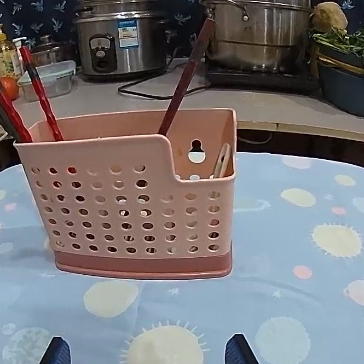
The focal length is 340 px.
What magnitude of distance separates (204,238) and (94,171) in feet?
0.368

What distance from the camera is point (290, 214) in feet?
1.332

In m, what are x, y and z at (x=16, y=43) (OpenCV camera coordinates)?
(-0.556, -0.524, 1.040)

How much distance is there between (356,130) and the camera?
2.009 ft

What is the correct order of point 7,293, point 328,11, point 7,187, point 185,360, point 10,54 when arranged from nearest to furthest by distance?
point 185,360 → point 7,293 → point 7,187 → point 328,11 → point 10,54

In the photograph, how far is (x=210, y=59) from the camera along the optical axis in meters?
0.855

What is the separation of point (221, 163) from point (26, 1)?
1.148 m

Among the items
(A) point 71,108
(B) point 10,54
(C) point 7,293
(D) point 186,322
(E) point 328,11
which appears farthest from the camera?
(B) point 10,54

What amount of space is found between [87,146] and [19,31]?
1.159 meters

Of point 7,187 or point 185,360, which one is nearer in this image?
point 185,360

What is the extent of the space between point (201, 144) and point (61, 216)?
0.479 feet

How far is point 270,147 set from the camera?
69.8cm

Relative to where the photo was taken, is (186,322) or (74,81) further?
(74,81)

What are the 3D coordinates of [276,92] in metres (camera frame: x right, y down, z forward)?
(0.233, -0.229, 0.802)

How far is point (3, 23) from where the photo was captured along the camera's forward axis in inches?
42.70

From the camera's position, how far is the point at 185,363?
23.6 centimetres

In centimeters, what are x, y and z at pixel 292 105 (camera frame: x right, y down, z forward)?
(24.1, -17.7, 71.2)

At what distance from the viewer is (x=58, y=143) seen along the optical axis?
256 millimetres

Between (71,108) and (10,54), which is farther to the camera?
(10,54)

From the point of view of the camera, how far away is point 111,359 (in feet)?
0.787

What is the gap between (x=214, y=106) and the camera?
68.5 cm

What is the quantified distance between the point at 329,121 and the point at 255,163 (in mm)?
242

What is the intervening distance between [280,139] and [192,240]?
42.2cm
